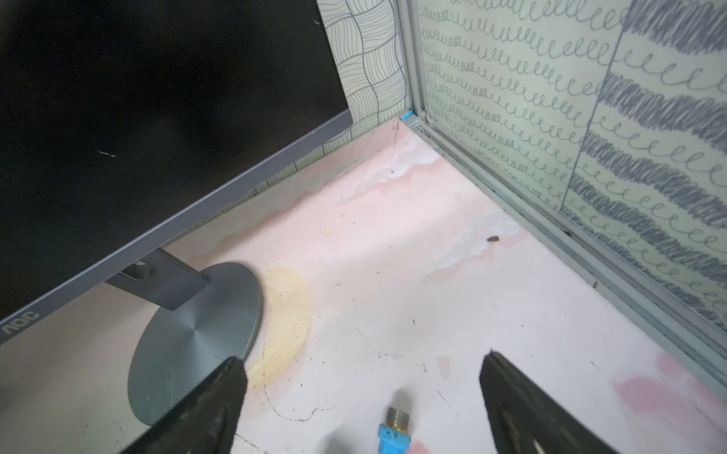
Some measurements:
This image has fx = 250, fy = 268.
camera-nearest of the spot at pixel (x=293, y=193) and the spot at pixel (x=83, y=87) ... spot at pixel (x=83, y=87)
the spot at pixel (x=431, y=97) ↔ the spot at pixel (x=293, y=193) distance (inches) ... 13
the spot at pixel (x=431, y=97) camera distance (inches) ... 21
the spot at pixel (x=571, y=187) to the spot at pixel (x=402, y=325) straight line (inches) ... 10
